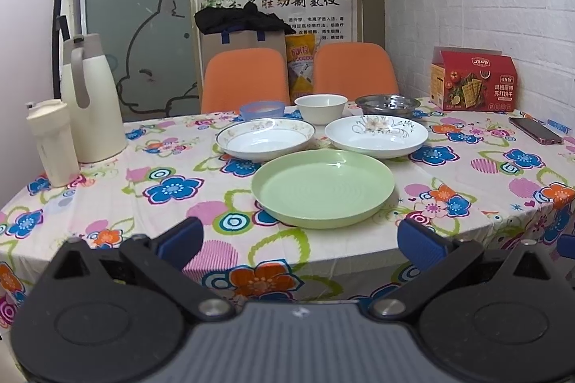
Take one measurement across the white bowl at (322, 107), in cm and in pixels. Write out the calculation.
Actual span ≈ 9.3 cm
Opposite edges: (299, 110), (343, 110)
Apparent span = 343 - 299 = 44 px
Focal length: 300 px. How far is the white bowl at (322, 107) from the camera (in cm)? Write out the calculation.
Depth = focal length · actual span / apparent span = 300 · 9.3 / 44 = 63.4 cm
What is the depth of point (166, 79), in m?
1.610
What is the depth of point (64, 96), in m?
0.438
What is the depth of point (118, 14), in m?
1.416
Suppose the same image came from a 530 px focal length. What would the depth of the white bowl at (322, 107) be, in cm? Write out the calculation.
Depth = focal length · actual span / apparent span = 530 · 9.3 / 44 = 112.0 cm
